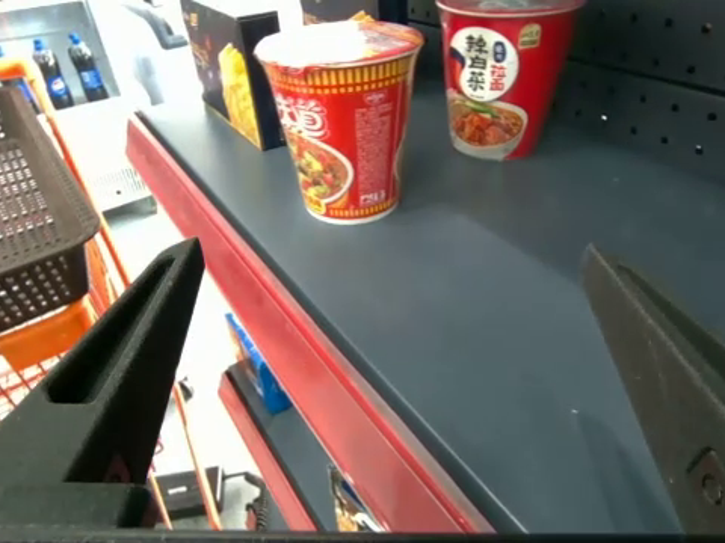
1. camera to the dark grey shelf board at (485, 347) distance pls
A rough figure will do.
0.22 meters.
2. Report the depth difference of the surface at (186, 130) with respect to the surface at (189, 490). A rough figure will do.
-0.56 meters.
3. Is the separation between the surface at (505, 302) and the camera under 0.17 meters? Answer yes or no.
No.
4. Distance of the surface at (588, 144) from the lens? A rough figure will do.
0.37 meters.
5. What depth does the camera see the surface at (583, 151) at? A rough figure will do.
0.36 meters.
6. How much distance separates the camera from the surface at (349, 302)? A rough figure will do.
0.25 meters.
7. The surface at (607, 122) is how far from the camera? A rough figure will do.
0.38 meters.
